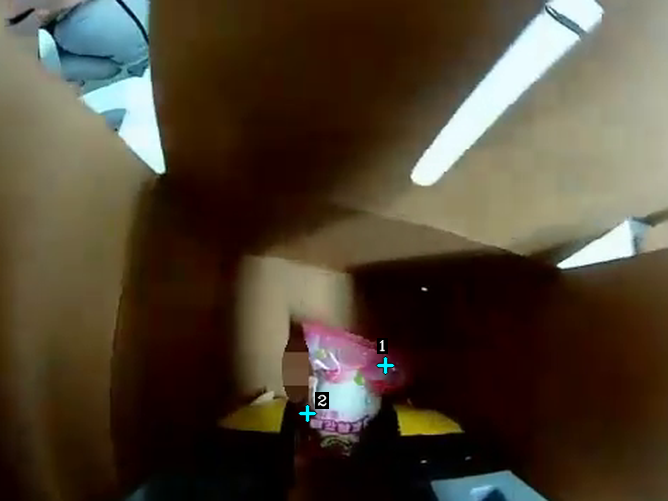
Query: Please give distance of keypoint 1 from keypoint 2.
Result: They're about 34 mm apart.
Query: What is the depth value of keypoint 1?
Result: I'd say 106 mm.
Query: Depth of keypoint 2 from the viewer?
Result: Roughly 98 mm from the viewpoint.
